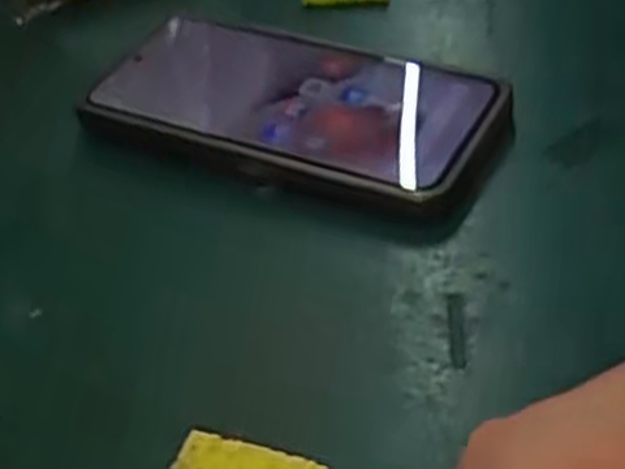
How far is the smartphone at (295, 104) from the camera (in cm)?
37.6
